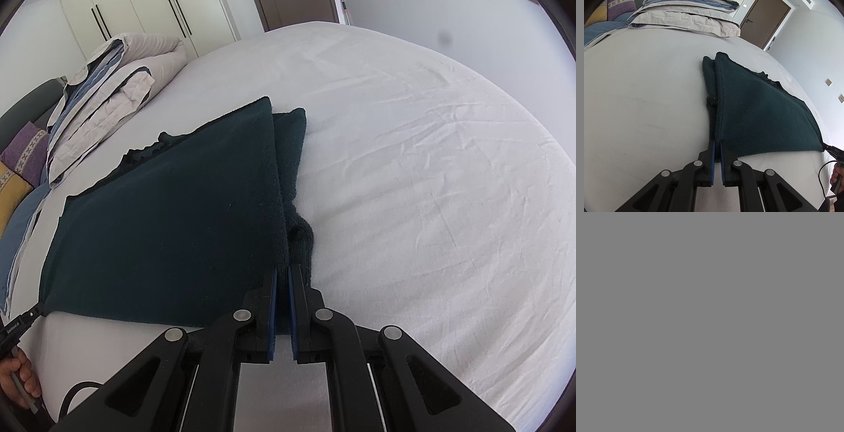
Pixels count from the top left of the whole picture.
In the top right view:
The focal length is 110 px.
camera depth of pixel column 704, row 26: 49 cm
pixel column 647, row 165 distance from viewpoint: 8 cm
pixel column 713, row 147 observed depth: 10 cm
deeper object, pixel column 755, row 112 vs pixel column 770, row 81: Pixel column 770, row 81
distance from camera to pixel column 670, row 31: 40 cm
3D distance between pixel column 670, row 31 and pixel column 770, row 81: 52 cm
